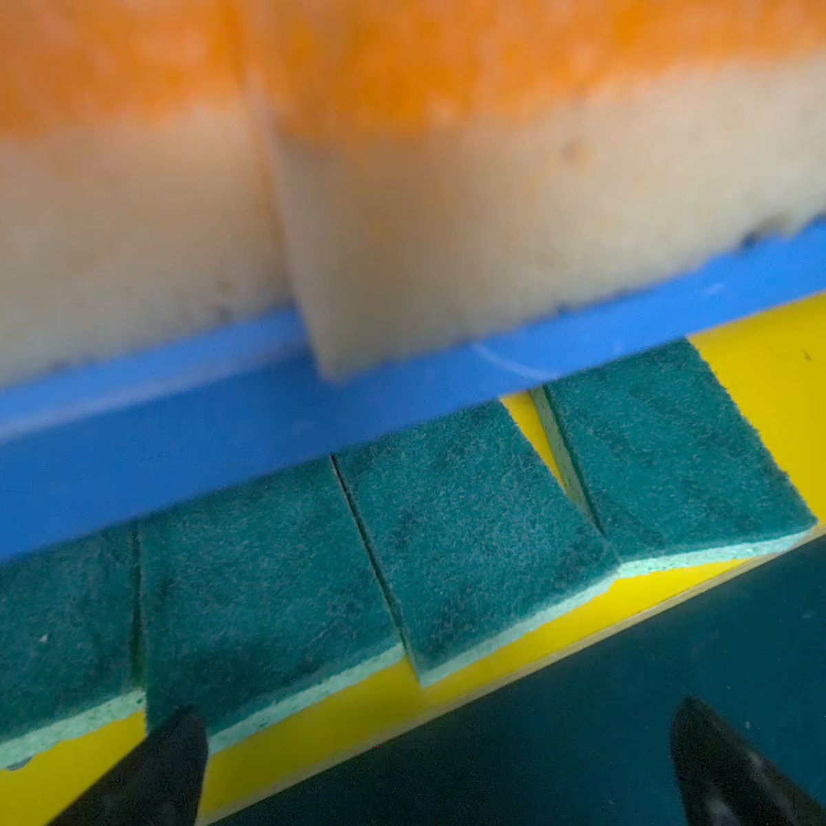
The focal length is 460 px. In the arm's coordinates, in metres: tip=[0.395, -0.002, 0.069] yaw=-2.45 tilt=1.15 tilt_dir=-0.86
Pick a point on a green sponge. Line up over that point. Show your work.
Green sponge: at (269, 626)
Going straight down, the gripper lands at: (437, 773)
Gap right in the image: about -0.049 m
Gap up in the image: about 0.030 m
Image right, in the arm's axes = (cos(yaw), sin(yaw)) = (cos(-2.45), sin(-2.45)) = (-0.770, -0.638)
Image up, in the arm's axes = (-sin(yaw), cos(yaw)) = (0.638, -0.770)
Move = gap right * image right + gap up * image up = -0.049 * (-0.770, -0.638) + 0.030 * (0.638, -0.770) = (0.057, 0.008) m
Goal = tip + move = (0.395, -0.002) + (0.057, 0.008) = (0.452, 0.006) m
Distance to move = sqrt(0.057^2 + 0.008^2) = 0.058 m
Already lined up (within 0.02 m)? 0.058 >= 0.02, so no
